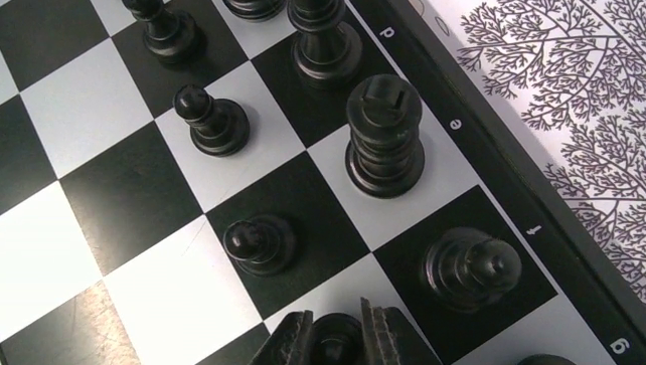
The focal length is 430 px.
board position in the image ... (30, 237)
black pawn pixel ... (336, 344)
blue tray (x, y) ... no blue tray visible
